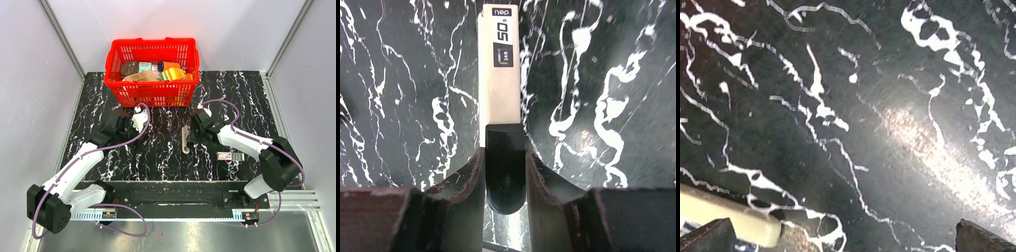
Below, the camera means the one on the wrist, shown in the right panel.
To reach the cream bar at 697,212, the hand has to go left.
